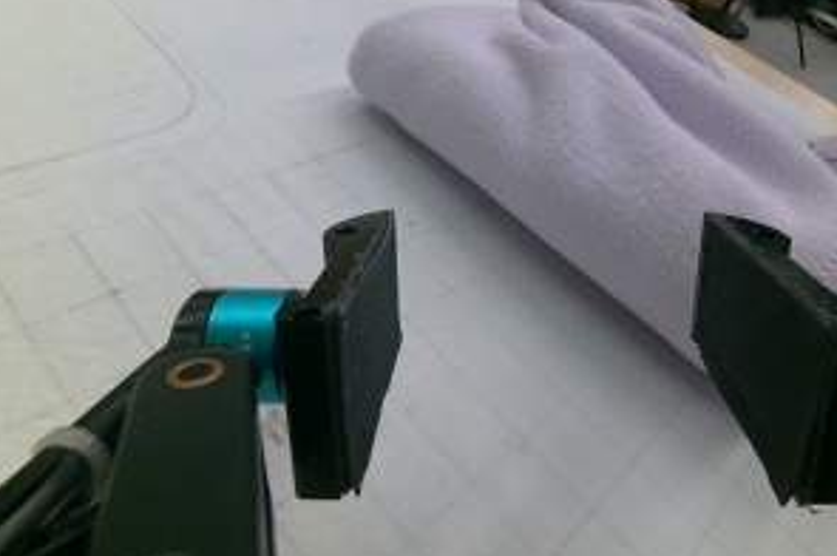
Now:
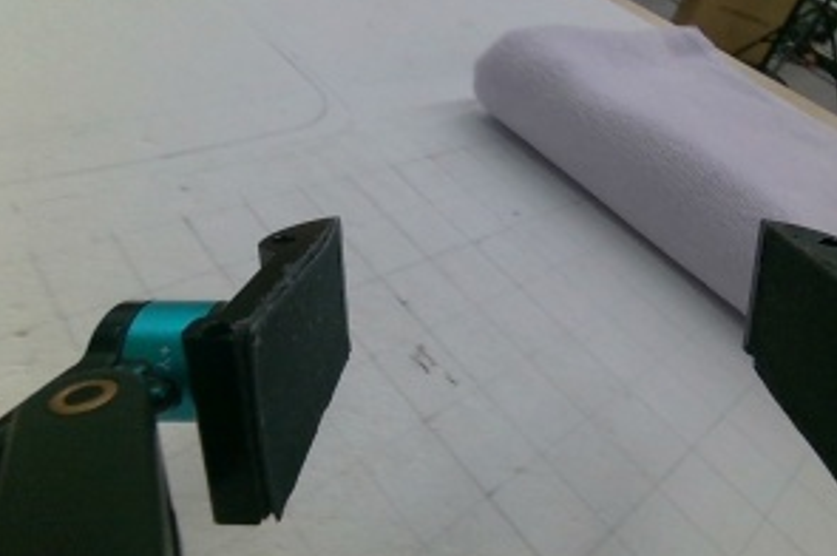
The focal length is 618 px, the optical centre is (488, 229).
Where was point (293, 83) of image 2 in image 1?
[155, 73]
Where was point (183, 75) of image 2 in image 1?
[12, 68]
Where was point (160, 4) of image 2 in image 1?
out of view
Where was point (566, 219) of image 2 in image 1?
[470, 227]
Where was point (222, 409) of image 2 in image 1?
on the gripper
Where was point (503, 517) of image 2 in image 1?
out of view
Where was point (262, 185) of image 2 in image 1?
[97, 210]
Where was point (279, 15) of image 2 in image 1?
out of view
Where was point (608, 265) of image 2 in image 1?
[514, 281]
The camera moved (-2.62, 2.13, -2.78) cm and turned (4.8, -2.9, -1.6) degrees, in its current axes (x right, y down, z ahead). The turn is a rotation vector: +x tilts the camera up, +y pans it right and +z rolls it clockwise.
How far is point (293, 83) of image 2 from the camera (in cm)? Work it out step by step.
Match in image 1: (155, 73)
Lens distortion: small
With the camera's turn undone = (155, 73) rotated by (-4.8, 2.9, 1.6) degrees = (203, 122)
Disparity in x = 203 - 293 = -90 px
Pixels from centre = 203 - 488 = -285 px
Depth = (focal length * move right - pixels from centre * move ahead) / disparity = (618 * (-2.62) - (-285) * (-2.78)) / (-90) = (-1619.16 - 792.3) / (-90) = -2411.46 / (-90) = 26.8 cm
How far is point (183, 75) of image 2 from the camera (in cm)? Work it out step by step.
Match in image 1: (12, 68)
Lens distortion: small
With the camera's turn undone = (12, 68) rotated by (-4.8, 2.9, 1.6) degrees = (72, 115)
Disparity in x = 72 - 183 = -111 px
Pixels from centre = 72 - 488 = -416 px
Depth = (focal length * move right - pixels from centre * move ahead) / disparity = (618 * (-2.62) - (-416) * (-2.78)) / (-111) = (-1619.16 - 1156.48) / (-111) = -2775.64 / (-111) = 25.0 cm
